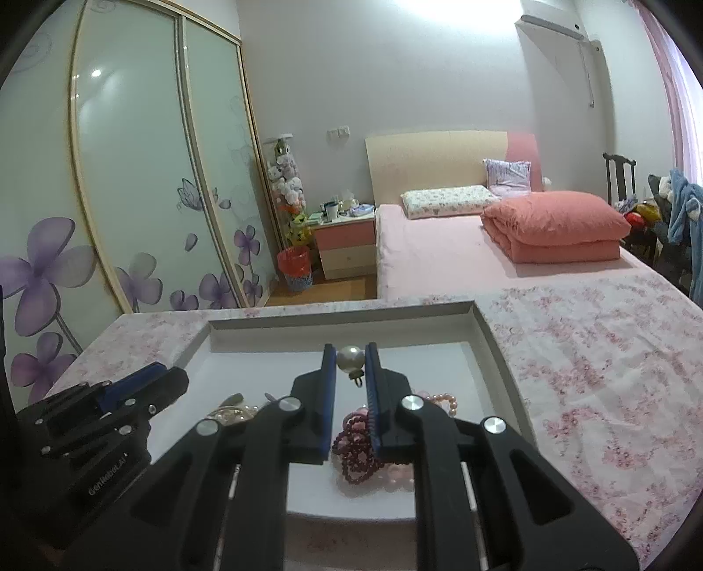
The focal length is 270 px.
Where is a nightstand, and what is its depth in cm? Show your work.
Position in the image: (345, 240)
Endpoints: (342, 216), (350, 276)
Span in the image = sqrt((350 - 342)^2 + (276 - 216)^2) = 61 px
Real span ≈ 46.2 cm
Depth = focal length * real span / span in the image = 270 * 46.2 / 61 = 204.5 cm
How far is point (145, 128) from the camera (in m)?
0.836
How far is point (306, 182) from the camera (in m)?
2.112
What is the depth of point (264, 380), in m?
0.260
